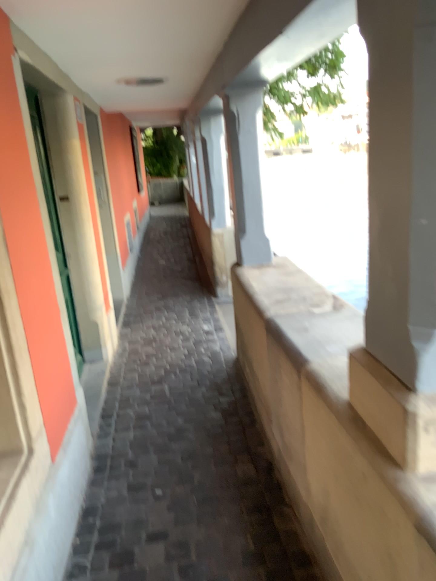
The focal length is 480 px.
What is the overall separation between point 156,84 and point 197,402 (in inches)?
93.0

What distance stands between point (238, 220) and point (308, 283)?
0.73 meters

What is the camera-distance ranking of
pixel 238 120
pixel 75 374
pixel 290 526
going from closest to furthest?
pixel 290 526 < pixel 75 374 < pixel 238 120

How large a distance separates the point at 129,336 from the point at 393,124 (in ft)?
11.6

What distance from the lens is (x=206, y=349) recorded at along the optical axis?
12.6ft

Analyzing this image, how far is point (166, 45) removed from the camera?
2.56m

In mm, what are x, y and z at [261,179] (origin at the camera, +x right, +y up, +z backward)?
(319, 827, -3625)

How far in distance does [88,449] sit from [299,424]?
118 cm

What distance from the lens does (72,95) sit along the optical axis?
350cm

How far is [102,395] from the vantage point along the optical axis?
126 inches

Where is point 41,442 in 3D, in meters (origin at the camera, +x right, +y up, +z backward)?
(-0.64, -0.55, -1.73)

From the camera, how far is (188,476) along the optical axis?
2295 millimetres

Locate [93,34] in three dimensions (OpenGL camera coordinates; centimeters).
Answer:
(-60, 121, -227)

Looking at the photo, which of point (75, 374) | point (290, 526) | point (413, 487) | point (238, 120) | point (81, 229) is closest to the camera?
point (413, 487)

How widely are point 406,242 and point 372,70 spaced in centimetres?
40

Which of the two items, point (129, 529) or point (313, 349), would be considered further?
point (129, 529)

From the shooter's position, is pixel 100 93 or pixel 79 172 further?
pixel 100 93

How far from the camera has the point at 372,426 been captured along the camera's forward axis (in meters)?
1.24

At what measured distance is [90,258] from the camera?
3.58 meters

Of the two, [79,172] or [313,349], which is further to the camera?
[79,172]

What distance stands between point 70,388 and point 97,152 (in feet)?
7.81

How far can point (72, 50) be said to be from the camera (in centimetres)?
251

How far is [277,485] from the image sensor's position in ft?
7.26
